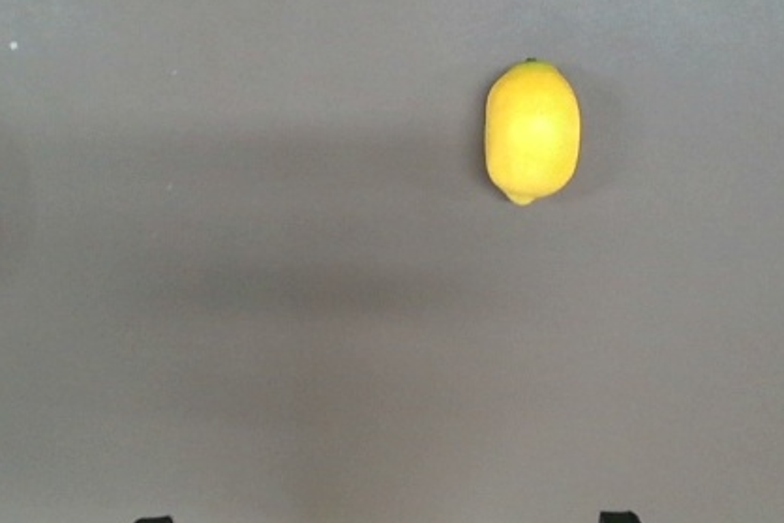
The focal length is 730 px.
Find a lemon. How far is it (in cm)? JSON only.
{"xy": [533, 115], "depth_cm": 43.0}
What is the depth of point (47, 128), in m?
0.526
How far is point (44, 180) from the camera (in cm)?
53.8
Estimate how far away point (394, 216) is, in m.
0.523
